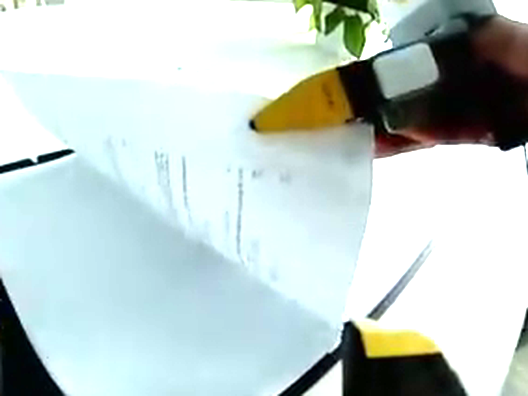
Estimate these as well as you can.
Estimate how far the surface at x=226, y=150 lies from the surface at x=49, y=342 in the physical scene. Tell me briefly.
Best guess: 16.0 cm.

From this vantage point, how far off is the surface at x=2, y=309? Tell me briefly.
Roughly 21.1 cm.

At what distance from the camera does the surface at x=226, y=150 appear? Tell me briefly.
Depth: 20.4 cm.

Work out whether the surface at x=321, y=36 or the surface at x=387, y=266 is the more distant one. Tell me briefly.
the surface at x=321, y=36

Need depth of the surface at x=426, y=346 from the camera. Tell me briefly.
9.4 cm or so.

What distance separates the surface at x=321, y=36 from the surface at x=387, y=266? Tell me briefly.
73.0 cm or so.

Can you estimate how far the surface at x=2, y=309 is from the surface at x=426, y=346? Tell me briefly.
Looks like 24.3 cm.

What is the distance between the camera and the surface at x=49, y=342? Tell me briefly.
Approximately 20.6 cm.

